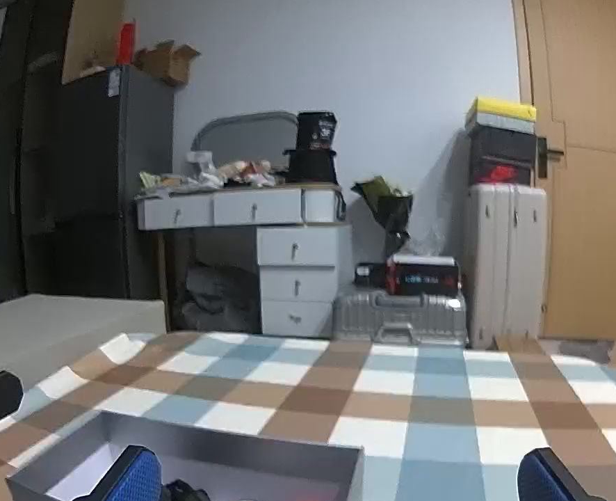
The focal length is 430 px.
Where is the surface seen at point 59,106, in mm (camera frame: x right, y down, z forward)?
(-1371, -854, 2002)

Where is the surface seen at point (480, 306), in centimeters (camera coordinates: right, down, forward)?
(65.7, 20.0, 152.9)

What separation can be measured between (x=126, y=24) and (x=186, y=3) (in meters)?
0.391

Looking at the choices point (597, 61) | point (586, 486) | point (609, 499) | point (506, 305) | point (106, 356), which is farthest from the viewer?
point (597, 61)

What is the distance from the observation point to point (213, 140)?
2234mm

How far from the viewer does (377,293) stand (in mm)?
1464

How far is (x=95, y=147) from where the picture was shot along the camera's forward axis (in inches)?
76.24

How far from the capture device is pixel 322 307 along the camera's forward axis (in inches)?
69.09

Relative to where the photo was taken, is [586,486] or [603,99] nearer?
[586,486]

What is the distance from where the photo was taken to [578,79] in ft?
5.881

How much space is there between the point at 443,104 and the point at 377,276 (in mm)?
1025

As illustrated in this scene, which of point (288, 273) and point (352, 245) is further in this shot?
point (352, 245)

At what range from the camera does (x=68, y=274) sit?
2.070 meters

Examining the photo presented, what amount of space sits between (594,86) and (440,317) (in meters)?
1.582

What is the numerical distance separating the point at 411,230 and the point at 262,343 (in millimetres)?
1599

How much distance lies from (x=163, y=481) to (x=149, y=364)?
0.988 feet

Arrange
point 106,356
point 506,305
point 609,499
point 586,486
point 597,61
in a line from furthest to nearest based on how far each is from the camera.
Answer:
point 597,61, point 506,305, point 106,356, point 586,486, point 609,499

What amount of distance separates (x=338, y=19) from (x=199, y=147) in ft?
3.358

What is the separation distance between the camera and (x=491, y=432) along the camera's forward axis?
32.8 centimetres

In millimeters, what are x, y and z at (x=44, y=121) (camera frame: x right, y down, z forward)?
(-1542, -822, 2102)

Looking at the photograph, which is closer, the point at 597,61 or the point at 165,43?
the point at 597,61

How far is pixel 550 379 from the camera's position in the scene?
0.434 meters

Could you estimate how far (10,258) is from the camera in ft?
7.453
